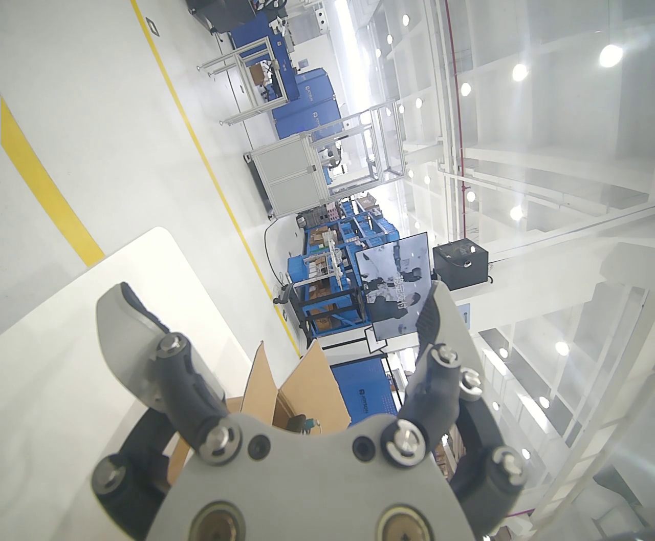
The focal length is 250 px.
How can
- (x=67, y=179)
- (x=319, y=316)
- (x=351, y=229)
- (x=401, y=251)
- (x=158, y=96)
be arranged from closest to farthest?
(x=67, y=179) < (x=158, y=96) < (x=401, y=251) < (x=319, y=316) < (x=351, y=229)

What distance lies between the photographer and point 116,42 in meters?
1.311

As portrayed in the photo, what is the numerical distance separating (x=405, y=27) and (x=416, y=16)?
0.418 m

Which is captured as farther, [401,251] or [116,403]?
[401,251]

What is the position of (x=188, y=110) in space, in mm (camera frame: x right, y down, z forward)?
(-1085, -1431, 2064)

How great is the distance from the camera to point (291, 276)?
3.727 metres

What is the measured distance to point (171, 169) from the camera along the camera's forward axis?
161.4 centimetres

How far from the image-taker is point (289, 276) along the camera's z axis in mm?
3777

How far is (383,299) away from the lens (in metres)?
3.004

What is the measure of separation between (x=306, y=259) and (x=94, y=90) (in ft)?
10.736

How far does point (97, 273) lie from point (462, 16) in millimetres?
7724

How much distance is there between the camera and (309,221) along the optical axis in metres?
6.385

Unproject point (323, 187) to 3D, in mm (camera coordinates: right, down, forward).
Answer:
(153, -1234, 3460)

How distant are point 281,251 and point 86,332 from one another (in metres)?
3.451

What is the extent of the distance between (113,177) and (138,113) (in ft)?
1.893

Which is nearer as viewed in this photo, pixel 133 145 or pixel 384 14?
pixel 133 145

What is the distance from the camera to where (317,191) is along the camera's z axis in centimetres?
347.4

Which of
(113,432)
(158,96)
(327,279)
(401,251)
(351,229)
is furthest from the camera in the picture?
(351,229)

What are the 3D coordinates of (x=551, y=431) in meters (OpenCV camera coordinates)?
(5.560, 3.641, 5.185)

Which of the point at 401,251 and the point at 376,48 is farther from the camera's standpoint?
the point at 376,48

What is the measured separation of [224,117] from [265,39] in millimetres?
948

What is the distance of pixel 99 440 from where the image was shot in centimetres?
26.5

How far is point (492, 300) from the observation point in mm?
3612
